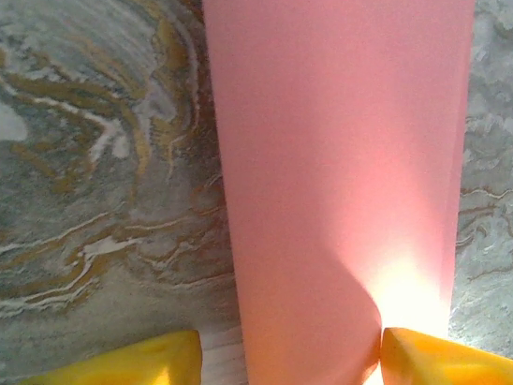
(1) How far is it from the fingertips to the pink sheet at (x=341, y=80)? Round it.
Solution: Approximately 7 centimetres
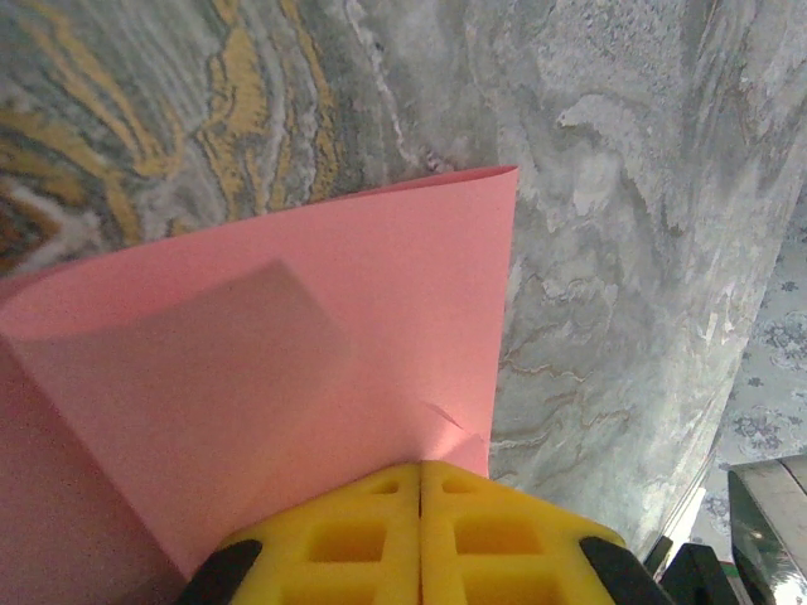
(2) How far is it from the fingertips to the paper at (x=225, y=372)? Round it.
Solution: Approximately 5 centimetres
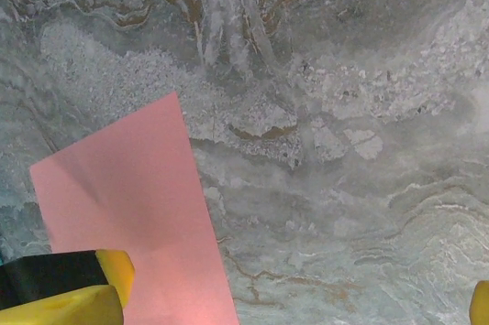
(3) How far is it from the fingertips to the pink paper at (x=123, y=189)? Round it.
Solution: Approximately 19 centimetres
